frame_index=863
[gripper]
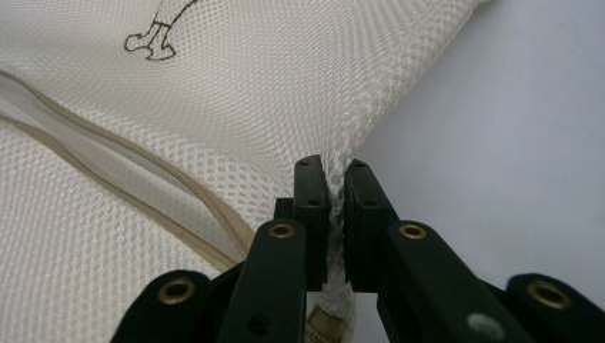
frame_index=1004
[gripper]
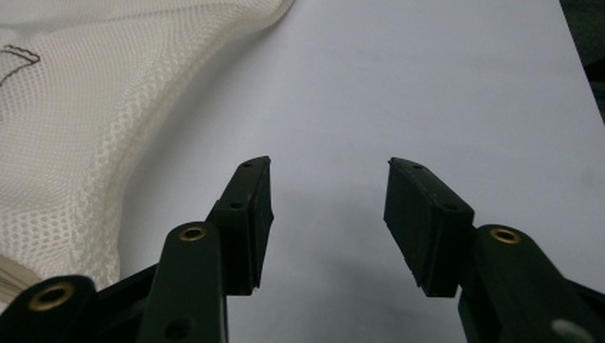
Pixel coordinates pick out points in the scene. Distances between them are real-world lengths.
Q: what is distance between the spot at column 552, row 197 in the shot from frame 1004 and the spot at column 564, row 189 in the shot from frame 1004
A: Estimated: 0.8 centimetres.
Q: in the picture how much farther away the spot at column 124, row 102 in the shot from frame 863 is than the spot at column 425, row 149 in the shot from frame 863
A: About 2.6 centimetres further away.
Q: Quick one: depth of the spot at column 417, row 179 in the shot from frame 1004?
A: Close to 8.8 centimetres.
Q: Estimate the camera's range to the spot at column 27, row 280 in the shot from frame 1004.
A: Somewhere near 14.0 centimetres.
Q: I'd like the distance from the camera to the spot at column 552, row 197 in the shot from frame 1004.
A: 14.0 centimetres, roughly.
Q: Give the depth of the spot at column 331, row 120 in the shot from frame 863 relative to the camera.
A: Roughly 15.2 centimetres.
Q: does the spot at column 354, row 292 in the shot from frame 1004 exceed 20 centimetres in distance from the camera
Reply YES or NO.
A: NO
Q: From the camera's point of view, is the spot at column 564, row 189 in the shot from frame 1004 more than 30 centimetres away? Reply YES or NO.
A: NO
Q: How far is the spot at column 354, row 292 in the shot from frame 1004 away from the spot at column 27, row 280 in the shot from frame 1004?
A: They're about 14.6 centimetres apart.
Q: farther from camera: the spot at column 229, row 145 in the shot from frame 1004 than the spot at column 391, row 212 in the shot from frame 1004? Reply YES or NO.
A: YES
